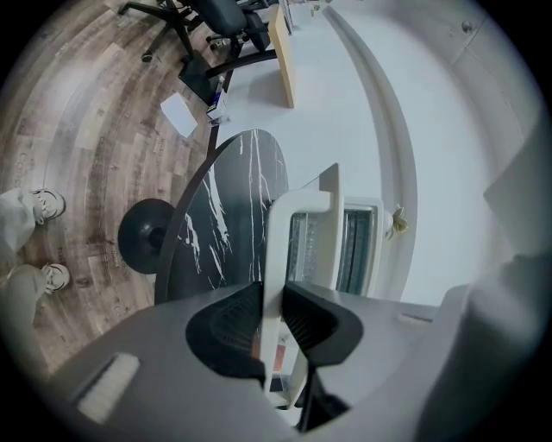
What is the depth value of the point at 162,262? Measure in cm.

About 7.4 centimeters.

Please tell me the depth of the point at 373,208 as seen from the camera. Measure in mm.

I'd estimate 257 millimeters.

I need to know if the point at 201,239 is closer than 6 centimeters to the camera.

No.

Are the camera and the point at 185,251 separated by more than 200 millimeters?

No.

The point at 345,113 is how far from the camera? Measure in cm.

I'd say 71.7 centimeters.

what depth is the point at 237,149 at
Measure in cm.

Estimated at 15.2 centimeters.

